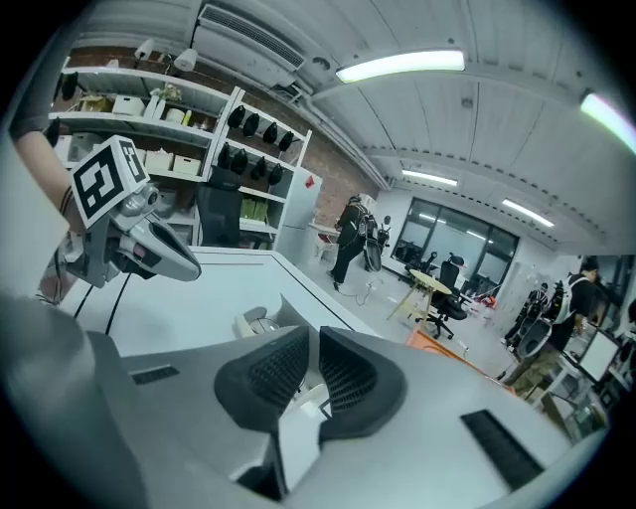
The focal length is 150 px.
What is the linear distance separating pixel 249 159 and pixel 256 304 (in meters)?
2.03

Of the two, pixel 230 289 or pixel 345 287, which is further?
pixel 345 287

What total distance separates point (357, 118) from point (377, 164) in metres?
1.87

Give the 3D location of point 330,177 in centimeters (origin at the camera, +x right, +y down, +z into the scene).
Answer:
(28.7, -168.7, 309.0)

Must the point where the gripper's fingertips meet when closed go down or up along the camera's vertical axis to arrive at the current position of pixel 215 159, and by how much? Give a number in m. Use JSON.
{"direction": "up", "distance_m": 0.966}

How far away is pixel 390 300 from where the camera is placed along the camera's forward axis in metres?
2.54

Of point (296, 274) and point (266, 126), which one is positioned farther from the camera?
point (266, 126)

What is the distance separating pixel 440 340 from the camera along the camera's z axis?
1.62 metres

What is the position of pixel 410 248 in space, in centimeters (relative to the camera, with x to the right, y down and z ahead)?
(295.9, -18.6, 430.0)

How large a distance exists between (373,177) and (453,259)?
3.20 m

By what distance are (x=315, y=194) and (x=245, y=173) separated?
3.560ft

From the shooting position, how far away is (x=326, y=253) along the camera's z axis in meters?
3.32

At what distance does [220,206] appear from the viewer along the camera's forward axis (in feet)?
3.58

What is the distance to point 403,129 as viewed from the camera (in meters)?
1.97

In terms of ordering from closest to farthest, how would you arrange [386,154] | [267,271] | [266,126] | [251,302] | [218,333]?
[218,333] → [251,302] → [267,271] → [266,126] → [386,154]

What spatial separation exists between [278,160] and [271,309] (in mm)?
1802

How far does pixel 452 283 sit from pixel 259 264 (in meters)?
2.77

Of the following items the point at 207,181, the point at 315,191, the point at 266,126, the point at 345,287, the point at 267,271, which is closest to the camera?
the point at 267,271

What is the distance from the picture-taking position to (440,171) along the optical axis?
104.26 inches

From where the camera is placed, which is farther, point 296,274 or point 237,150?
point 237,150

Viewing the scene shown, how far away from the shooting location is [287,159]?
7.104ft

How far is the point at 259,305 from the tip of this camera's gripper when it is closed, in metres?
0.23

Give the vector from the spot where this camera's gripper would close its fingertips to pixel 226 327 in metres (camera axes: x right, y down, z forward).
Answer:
(-0.145, 0.070, 0.106)

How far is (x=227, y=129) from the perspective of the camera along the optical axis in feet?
3.54

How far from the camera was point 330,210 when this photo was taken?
3.52 m

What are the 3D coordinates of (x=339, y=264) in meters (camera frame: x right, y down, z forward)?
(0.349, 0.176, 2.354)

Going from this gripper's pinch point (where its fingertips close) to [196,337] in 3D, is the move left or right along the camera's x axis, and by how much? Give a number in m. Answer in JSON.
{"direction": "left", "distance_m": 0.174}
